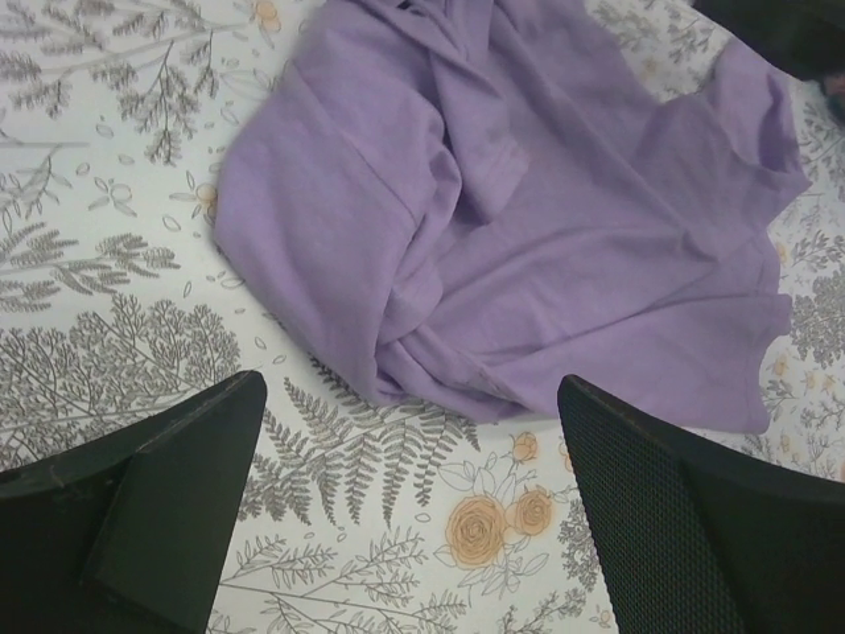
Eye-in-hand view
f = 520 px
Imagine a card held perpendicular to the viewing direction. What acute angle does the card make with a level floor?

28°

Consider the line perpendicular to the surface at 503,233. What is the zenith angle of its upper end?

1°

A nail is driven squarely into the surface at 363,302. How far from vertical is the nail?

56°

